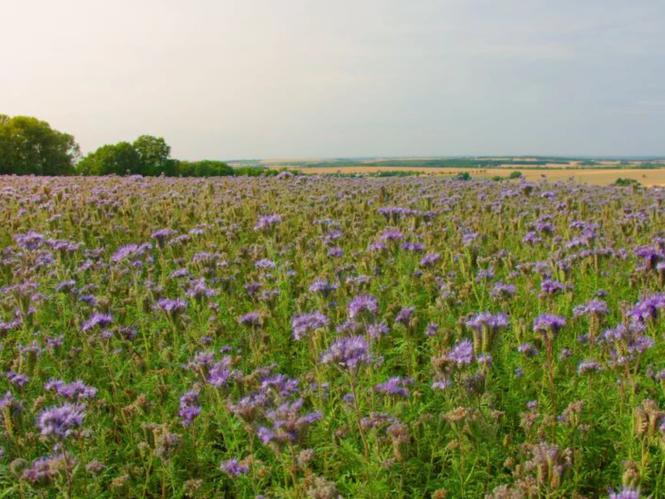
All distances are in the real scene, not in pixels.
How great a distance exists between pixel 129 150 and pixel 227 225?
37355 mm

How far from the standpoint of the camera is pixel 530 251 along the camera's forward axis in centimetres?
743

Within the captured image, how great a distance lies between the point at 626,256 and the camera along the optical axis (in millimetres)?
6893

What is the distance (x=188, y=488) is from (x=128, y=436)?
1216 millimetres

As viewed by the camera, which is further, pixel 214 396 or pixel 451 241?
pixel 451 241

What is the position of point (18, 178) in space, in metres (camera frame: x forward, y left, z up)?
(18.02, 10.66, 2.40)

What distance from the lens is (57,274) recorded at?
628 cm

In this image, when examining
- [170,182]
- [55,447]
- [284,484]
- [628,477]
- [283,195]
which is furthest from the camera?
[170,182]

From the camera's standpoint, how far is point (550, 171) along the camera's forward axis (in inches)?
1223

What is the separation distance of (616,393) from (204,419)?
306 cm

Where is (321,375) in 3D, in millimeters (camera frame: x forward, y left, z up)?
(3918, 80, -934)

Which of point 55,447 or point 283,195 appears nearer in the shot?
point 55,447

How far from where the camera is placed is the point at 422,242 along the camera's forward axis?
6.62m

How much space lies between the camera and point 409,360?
15.4 feet

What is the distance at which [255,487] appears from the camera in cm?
296

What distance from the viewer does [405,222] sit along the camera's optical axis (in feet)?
27.9

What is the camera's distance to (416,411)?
3.73m

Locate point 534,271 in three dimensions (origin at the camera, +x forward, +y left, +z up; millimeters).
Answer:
(5904, -2251, -246)

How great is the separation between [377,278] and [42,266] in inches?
162

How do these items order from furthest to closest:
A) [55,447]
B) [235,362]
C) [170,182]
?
[170,182] > [235,362] > [55,447]

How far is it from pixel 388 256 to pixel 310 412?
10.0 ft

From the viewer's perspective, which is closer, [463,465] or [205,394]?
[463,465]

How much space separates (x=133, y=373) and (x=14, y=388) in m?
0.99
